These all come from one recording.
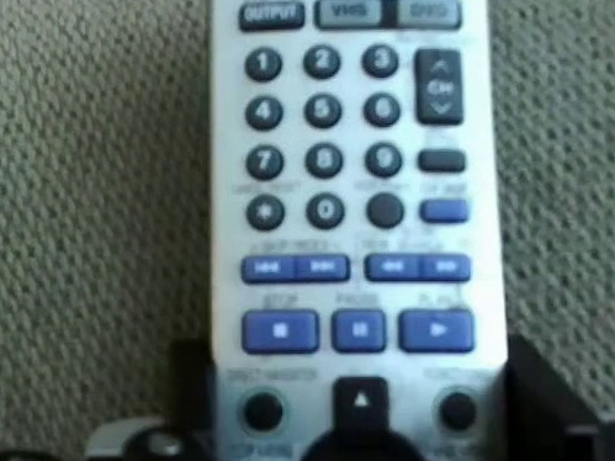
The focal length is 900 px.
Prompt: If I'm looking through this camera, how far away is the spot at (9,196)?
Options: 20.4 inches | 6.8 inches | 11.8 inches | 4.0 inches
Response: 6.8 inches

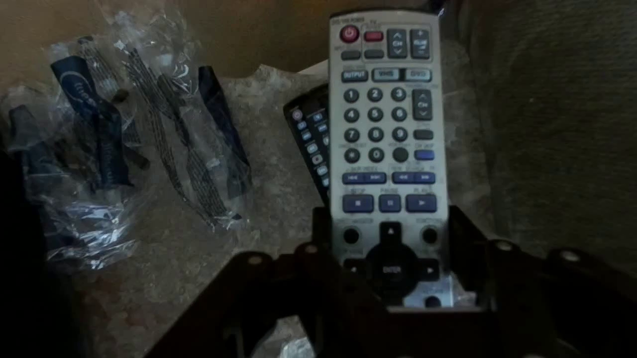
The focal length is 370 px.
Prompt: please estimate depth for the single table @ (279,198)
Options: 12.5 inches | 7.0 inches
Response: 12.5 inches

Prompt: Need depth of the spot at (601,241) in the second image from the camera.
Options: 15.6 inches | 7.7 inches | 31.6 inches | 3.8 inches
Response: 7.7 inches

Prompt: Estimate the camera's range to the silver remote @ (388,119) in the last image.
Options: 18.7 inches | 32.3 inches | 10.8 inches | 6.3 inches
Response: 6.3 inches

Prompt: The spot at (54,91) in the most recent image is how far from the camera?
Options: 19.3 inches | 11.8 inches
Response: 11.8 inches

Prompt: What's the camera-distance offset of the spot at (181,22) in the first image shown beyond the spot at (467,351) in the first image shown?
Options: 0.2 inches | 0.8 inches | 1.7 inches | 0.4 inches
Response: 1.7 inches

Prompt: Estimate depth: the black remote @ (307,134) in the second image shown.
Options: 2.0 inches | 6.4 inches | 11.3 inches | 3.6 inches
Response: 11.3 inches

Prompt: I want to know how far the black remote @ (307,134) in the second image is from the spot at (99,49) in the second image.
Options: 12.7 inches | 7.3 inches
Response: 7.3 inches

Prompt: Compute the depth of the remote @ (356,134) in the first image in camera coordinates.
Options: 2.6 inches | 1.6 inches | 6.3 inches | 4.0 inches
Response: 6.3 inches

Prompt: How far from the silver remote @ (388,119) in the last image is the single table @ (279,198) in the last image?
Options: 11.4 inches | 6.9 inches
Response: 6.9 inches

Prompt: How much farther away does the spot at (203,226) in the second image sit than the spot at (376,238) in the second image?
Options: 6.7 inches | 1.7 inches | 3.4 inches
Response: 6.7 inches

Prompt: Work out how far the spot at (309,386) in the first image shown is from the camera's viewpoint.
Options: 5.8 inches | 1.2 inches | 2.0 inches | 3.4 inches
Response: 5.8 inches

